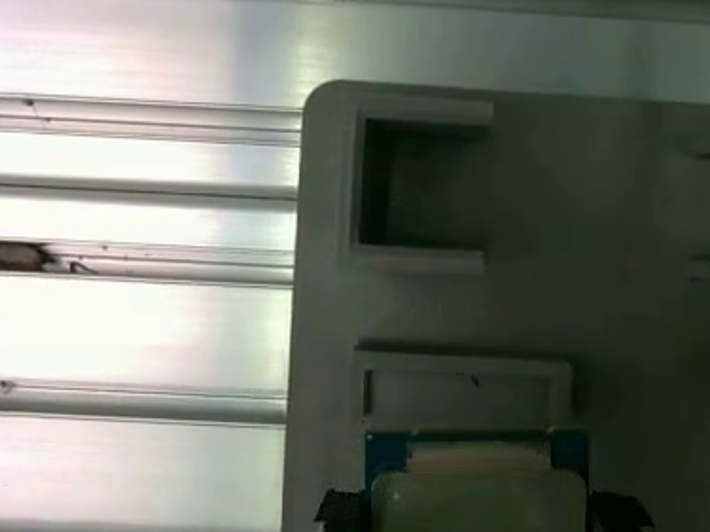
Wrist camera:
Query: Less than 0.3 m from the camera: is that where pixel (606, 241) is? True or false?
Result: True
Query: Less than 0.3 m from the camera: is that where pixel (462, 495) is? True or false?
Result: True
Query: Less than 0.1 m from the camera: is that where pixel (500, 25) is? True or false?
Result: False
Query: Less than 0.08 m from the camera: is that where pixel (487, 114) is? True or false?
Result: False
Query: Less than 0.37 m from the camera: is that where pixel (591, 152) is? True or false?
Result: True
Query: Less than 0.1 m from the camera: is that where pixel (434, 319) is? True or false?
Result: False
